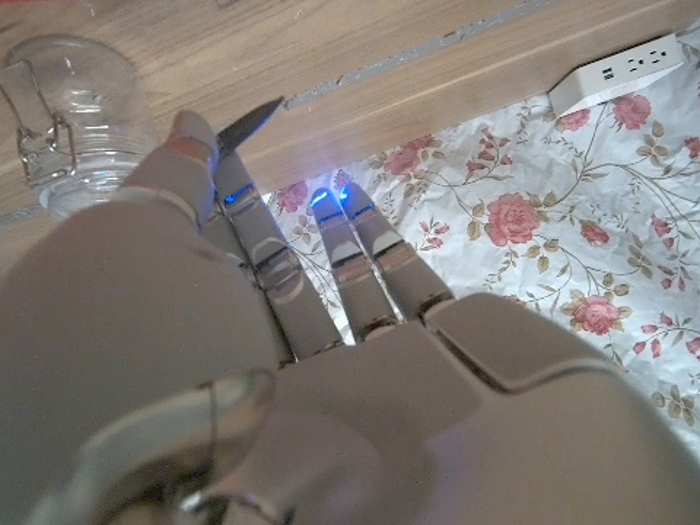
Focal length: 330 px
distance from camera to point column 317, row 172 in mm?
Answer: 582 millimeters
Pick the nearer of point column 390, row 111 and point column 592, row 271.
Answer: Point column 390, row 111
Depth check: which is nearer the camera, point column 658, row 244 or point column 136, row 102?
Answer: Point column 136, row 102
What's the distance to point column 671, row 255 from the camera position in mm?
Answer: 567 millimeters
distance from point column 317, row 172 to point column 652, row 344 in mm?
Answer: 569 millimeters
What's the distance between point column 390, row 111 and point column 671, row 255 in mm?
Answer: 495 millimeters
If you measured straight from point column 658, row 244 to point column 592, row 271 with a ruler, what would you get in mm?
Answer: 126 millimeters
